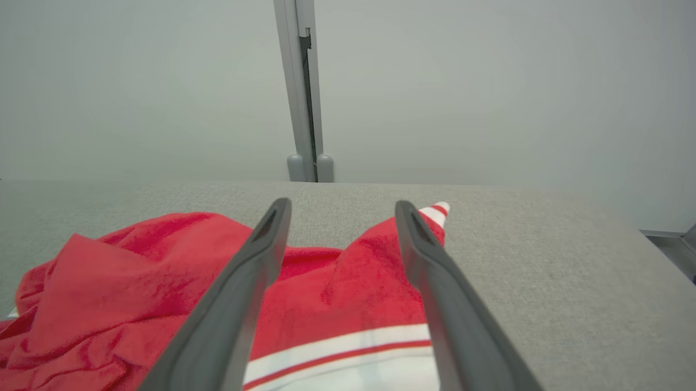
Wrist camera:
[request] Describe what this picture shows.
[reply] A red cloth with white stripes lies crumpled on a grey speckled surface, with two dark gripper fingers in front of it and a pale panelled wall behind.
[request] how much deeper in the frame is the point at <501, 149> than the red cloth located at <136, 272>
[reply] 0.412 meters
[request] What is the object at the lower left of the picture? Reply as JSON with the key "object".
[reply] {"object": "red cloth"}
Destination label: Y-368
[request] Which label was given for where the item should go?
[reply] The destination label is Y-368.
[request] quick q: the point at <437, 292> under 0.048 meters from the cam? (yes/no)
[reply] No
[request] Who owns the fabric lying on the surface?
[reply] The photo can't show who owns it.
